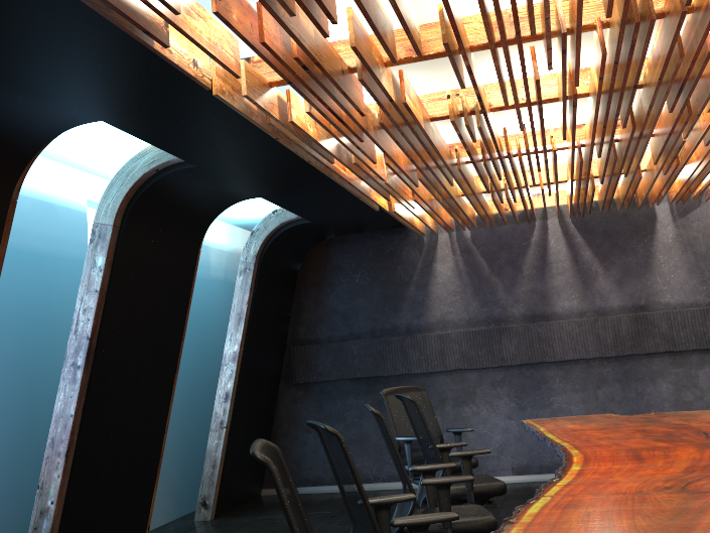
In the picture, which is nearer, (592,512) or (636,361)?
(592,512)

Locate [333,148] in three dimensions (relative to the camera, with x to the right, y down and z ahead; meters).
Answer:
(-0.15, -0.84, 6.27)

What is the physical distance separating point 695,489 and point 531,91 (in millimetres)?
2901

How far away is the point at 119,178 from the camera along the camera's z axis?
6706 millimetres

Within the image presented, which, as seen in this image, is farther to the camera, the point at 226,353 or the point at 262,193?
the point at 226,353

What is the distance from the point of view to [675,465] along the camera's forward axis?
488 centimetres

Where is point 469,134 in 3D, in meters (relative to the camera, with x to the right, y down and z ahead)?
(0.79, -0.91, 6.09)

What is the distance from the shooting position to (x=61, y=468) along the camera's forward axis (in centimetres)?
660

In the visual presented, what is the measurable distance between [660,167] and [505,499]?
12.4 ft

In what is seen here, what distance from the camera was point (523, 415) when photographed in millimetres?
10754

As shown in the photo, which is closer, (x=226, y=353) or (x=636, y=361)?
(x=226, y=353)

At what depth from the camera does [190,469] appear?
10552 mm

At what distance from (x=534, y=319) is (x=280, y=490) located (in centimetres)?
812

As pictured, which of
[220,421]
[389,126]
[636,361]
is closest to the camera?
[389,126]

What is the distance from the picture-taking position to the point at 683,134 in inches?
270

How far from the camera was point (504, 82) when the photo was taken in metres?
5.09

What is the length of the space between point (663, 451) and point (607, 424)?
2.08m

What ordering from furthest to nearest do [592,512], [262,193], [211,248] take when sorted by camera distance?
[211,248]
[262,193]
[592,512]

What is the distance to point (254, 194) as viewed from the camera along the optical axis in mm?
8031

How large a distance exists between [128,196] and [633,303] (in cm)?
633

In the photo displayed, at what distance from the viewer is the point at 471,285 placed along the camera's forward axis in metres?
11.0

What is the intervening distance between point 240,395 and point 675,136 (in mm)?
5449

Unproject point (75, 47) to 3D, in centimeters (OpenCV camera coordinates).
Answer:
(-134, -103, 404)
